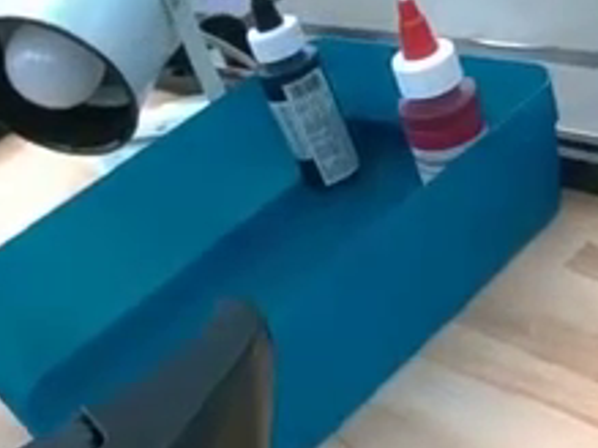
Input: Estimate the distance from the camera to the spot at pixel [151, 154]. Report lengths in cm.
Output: The camera is 46.6 cm from the spot at pixel [151, 154].
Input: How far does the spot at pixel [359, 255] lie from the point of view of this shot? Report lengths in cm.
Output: The spot at pixel [359, 255] sits about 32.7 cm away.
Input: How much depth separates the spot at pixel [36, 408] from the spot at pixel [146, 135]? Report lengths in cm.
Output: Looks like 18.4 cm.
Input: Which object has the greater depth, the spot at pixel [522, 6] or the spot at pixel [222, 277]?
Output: That's the spot at pixel [522, 6].
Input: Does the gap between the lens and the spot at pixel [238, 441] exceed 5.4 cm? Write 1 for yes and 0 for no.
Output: 1
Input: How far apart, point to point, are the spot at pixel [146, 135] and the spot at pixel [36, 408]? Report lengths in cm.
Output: The distance is about 23.8 cm.
